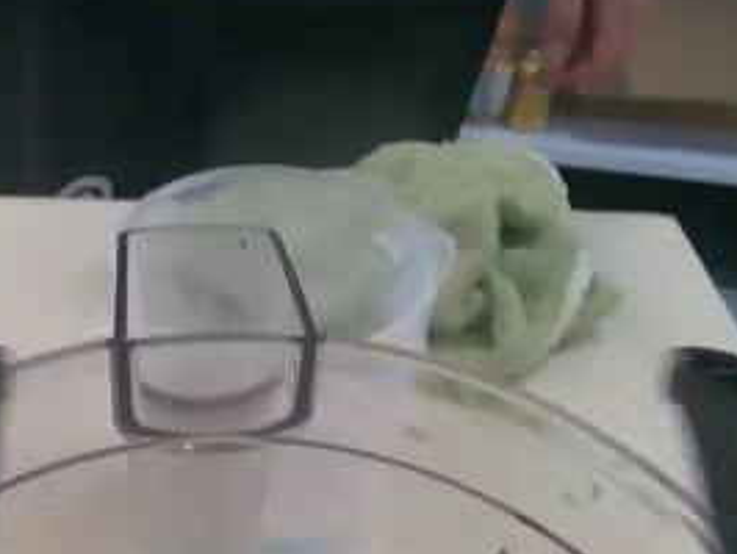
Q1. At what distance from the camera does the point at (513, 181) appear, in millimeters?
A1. 494

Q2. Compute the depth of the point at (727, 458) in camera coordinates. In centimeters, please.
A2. 9.5

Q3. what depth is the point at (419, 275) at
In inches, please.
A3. 15.0

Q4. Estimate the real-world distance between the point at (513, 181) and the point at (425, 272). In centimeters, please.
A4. 12.7

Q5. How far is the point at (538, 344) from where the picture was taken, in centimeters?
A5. 45.3

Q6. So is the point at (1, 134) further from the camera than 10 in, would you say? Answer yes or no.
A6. Yes.

